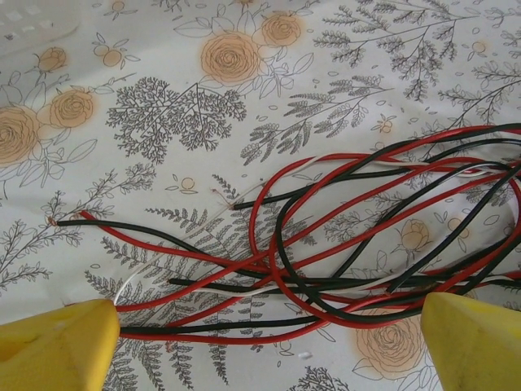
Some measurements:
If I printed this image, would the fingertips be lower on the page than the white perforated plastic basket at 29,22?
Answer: yes
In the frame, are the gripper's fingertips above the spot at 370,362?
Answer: yes
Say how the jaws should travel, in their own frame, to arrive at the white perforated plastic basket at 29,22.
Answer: left: 157 millimetres, up: 84 millimetres and forward: 167 millimetres
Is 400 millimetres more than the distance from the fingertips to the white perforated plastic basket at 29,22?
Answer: yes
